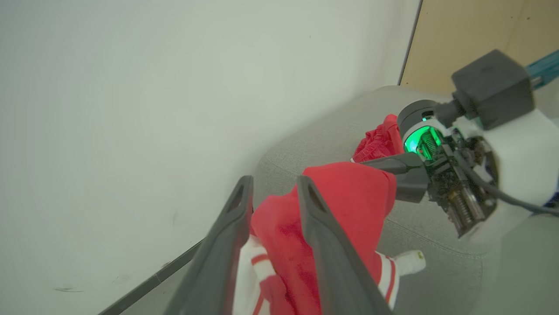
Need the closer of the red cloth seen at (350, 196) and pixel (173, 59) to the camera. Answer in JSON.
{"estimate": "red cloth seen at (350, 196)"}
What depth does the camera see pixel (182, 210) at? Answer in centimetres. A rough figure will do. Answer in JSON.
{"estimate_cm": 56}
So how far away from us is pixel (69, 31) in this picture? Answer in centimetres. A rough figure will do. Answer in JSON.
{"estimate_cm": 28}
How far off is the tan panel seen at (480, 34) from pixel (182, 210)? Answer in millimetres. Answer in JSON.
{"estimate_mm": 1641}
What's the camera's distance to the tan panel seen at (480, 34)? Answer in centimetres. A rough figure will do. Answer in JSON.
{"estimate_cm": 107}
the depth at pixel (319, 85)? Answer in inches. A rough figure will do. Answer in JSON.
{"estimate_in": 32}
